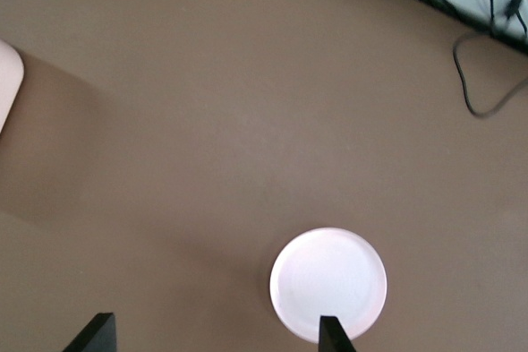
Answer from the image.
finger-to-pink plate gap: 43.1 centimeters.
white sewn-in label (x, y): White sewn-in label not found.
